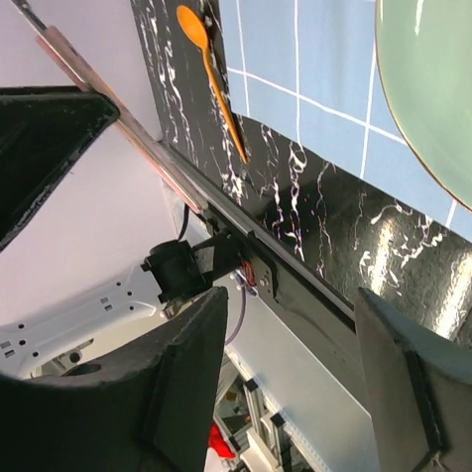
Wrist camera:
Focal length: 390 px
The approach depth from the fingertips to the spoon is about 36 cm.
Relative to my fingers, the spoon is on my left.
